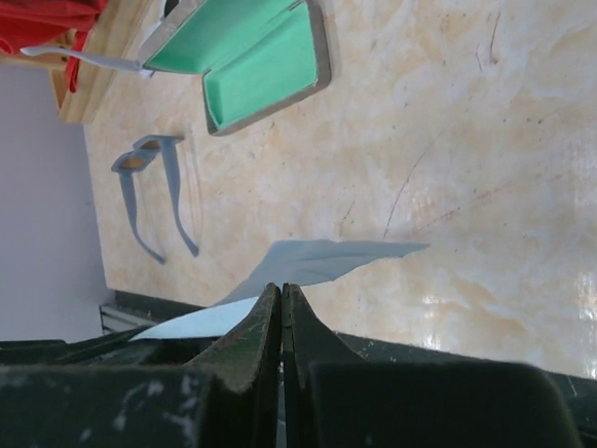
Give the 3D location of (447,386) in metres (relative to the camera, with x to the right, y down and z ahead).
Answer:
(0.012, 0.013, 0.033)

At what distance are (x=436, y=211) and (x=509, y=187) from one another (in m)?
0.05

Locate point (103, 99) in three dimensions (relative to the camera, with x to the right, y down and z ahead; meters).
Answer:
(-0.329, -0.210, 0.676)

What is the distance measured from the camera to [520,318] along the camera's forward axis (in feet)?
0.77

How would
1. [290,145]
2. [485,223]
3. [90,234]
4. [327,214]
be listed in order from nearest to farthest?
1. [485,223]
2. [327,214]
3. [290,145]
4. [90,234]

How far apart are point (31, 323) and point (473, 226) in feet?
2.63

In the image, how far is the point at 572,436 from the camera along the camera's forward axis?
0.101 ft

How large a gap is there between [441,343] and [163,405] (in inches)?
10.76

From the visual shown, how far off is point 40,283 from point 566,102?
84.5 centimetres

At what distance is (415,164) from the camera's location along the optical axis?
0.27m

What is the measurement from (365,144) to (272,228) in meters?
0.13

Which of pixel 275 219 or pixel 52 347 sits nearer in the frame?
pixel 52 347

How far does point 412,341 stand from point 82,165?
2.479 feet

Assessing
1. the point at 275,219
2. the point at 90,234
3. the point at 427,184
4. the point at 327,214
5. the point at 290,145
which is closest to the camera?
the point at 427,184

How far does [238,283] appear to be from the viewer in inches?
17.45

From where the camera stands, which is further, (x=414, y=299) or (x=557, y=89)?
(x=414, y=299)

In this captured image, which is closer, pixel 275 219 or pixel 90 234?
pixel 275 219

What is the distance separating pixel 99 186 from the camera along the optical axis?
742mm

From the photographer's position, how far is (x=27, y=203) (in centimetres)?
73.7

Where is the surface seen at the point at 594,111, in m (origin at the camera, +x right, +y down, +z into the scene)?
(0.146, -0.055, 0.199)

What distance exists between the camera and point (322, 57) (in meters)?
0.31

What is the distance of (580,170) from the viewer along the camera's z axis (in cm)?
20.5

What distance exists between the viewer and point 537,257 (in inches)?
8.81
